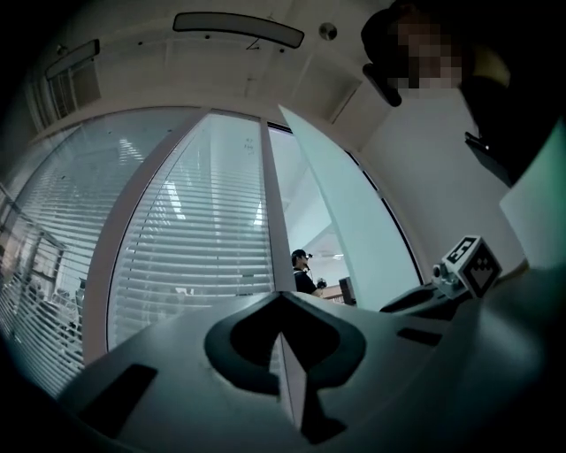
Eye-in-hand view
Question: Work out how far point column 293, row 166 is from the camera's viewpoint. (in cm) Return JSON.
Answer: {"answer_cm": 258.2}

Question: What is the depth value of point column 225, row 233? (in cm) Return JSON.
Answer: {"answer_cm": 32.9}

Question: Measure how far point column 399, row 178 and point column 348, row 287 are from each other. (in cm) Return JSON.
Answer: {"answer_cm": 143.0}

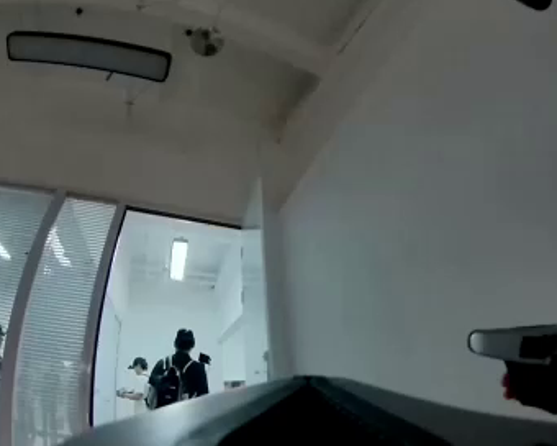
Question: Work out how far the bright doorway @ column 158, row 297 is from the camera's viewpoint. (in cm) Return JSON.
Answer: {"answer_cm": 436.1}

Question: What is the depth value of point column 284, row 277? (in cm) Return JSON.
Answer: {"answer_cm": 173.5}

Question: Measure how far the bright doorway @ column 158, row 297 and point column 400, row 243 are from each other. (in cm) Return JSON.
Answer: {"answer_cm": 465.0}

